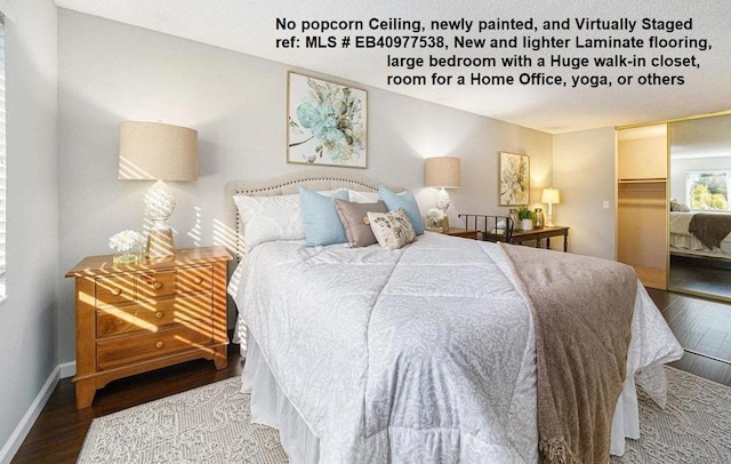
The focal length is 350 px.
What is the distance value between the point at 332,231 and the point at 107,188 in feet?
5.01

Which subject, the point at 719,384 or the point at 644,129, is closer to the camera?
the point at 719,384

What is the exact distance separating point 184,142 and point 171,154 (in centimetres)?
12

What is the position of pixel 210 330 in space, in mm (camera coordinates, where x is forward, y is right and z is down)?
(2230, -999, 637)

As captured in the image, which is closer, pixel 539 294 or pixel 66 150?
pixel 539 294

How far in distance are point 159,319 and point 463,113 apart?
3886 mm

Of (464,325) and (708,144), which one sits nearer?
(464,325)

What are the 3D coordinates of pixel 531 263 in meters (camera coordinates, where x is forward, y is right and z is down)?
(1.67, 0.80, 0.15)

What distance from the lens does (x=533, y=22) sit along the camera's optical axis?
2303 millimetres

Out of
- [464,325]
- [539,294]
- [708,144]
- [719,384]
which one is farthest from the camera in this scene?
[708,144]

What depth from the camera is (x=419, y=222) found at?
282 cm

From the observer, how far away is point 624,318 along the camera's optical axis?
1537mm

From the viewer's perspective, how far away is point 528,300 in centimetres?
114

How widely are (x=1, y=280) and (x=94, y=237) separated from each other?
2.95ft

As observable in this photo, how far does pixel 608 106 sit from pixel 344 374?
458 cm

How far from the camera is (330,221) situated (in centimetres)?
238

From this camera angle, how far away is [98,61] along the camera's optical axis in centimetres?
226

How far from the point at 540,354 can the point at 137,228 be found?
2.55m

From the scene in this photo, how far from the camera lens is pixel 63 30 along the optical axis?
2.15 m

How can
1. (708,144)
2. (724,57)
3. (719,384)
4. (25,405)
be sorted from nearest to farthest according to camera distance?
(25,405)
(719,384)
(724,57)
(708,144)

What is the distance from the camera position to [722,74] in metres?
3.05

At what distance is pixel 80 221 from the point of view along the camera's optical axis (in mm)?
2242

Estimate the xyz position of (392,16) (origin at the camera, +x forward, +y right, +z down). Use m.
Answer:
(2.27, 0.18, -1.41)
